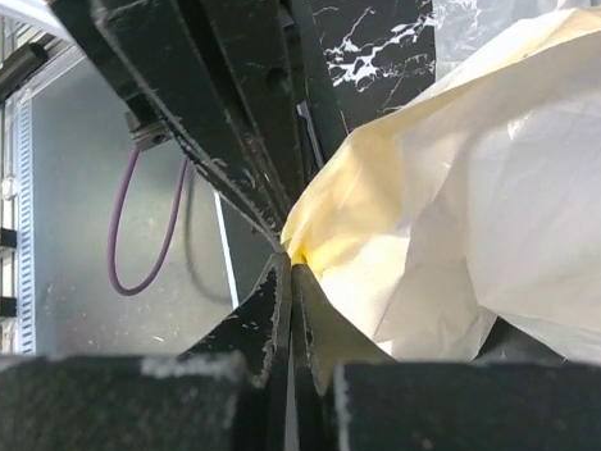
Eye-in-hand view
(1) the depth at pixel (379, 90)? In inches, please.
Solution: 19.6 inches
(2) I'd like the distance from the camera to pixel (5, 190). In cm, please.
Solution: 80.4 centimetres
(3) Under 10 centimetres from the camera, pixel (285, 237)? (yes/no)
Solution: No
